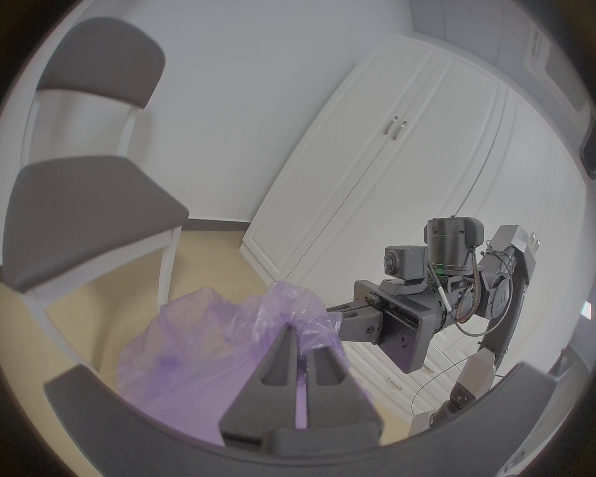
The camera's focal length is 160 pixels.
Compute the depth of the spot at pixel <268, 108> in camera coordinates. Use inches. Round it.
roughly 29in
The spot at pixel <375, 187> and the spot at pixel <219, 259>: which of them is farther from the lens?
the spot at pixel <219, 259>
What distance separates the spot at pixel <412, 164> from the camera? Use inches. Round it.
roughly 21in
